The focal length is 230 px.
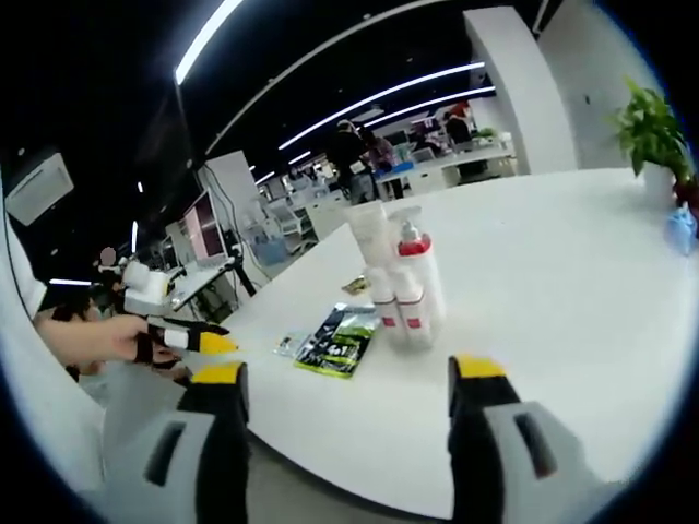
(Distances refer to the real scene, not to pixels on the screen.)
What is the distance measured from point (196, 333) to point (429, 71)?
4747 millimetres

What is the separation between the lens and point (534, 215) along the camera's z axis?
1.440 feet

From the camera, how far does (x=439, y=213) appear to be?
72.9 cm

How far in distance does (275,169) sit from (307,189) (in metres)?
1.940

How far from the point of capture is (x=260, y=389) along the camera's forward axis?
0.983ft

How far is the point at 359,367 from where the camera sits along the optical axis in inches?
11.16

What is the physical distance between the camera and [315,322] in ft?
1.397

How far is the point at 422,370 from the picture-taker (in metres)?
0.239

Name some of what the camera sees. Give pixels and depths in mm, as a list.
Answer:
- bottles (406, 284): 238 mm

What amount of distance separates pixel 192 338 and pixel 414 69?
453.6 cm

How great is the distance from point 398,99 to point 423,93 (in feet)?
2.095

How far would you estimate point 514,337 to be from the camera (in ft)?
0.692

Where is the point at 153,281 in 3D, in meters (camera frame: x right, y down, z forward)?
(-0.269, 0.028, 0.232)

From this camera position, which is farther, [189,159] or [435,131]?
[435,131]

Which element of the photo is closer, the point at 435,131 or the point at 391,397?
the point at 391,397

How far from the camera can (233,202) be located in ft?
13.474

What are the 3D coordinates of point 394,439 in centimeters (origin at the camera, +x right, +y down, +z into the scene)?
(4.6, 17.6, 17.1)

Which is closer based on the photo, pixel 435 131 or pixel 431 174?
pixel 431 174
